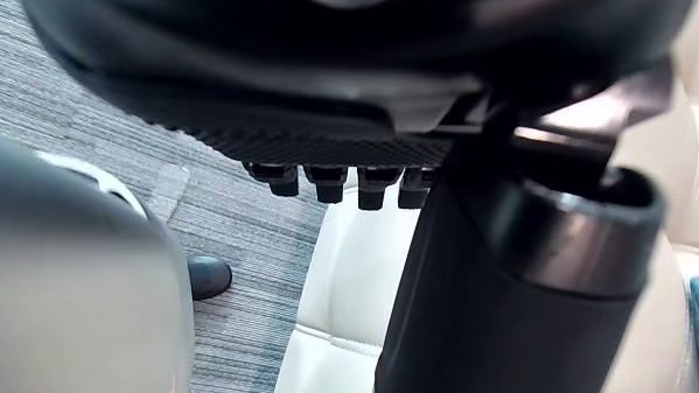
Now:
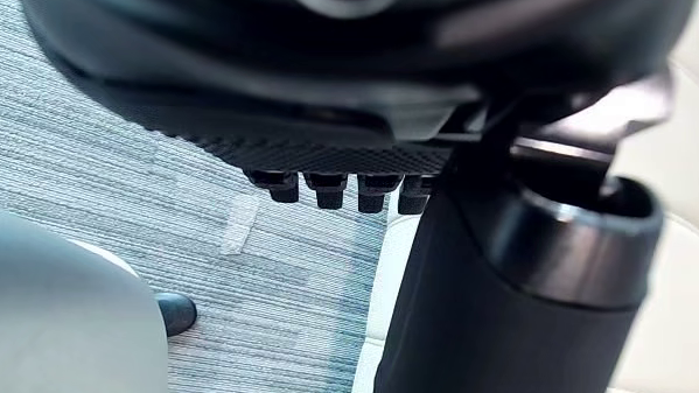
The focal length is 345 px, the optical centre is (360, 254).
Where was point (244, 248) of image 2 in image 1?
[169, 223]
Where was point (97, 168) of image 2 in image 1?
[7, 130]
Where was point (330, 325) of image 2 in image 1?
[266, 310]
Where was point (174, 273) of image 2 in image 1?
hidden
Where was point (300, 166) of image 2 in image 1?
on the gripper
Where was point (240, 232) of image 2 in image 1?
[166, 205]
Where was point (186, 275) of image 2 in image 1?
hidden
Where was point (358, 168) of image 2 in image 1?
on the gripper
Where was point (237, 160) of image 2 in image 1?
on the gripper
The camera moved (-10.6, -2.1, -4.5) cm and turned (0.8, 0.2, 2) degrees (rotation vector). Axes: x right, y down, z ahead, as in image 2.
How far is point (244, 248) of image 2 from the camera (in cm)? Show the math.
Same point in image 1: (169, 223)
Lens distortion: small
Without the rotation = (169, 223) rotated by (-0.8, -0.2, -2) degrees = (167, 235)
Disparity in x = 167 − 244 = -77 px
Pixels from centre = 167 − 360 = -193 px
Depth = (focal length × move right − pixels from centre × move ahead) / disparity = (345 × (-10.6) − (-193) × (-4.5)) / (-77) = (-3657 − 868.5) / (-77) = -4525.5 / (-77) = 58.8 cm
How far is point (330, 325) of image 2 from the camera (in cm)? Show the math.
Same point in image 1: (266, 310)
Lens distortion: small
Without the rotation = (266, 310) rotated by (-0.8, -0.2, -2) degrees = (267, 318)
Disparity in x = 267 − 330 = -63 px
Pixels from centre = 267 − 360 = -93 px
Depth = (focal length × move right − pixels from centre × move ahead) / disparity = (345 × (-10.6) − (-93) × (-4.5)) / (-63) = (-3657 − 418.5) / (-63) = -4075.5 / (-63) = 64.7 cm
